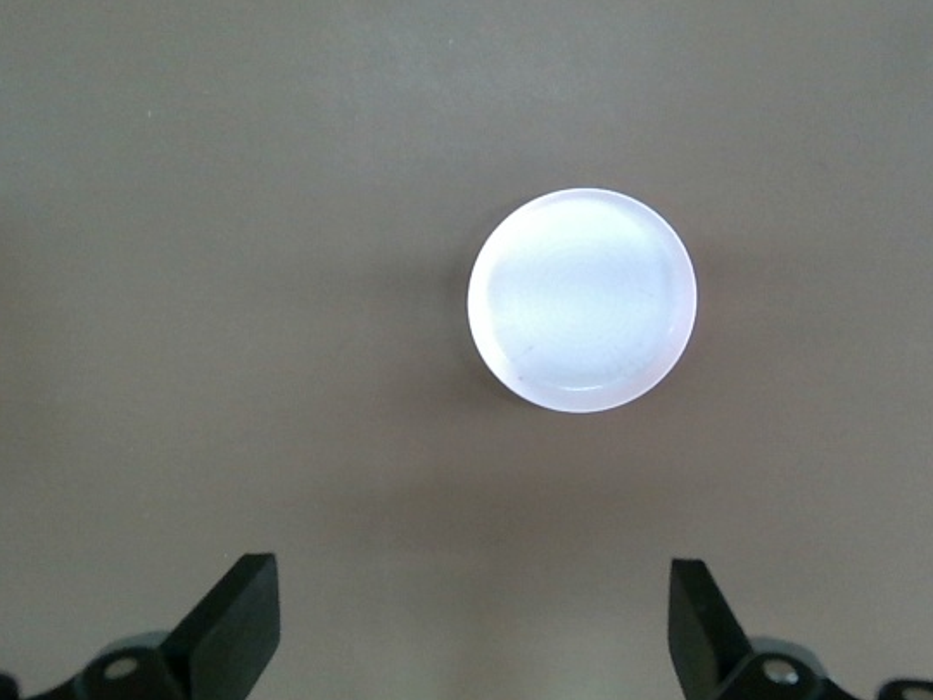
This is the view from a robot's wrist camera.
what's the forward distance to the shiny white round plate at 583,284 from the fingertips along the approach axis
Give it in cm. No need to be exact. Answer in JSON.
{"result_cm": 40}
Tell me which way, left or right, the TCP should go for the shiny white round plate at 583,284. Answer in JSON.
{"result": "right"}
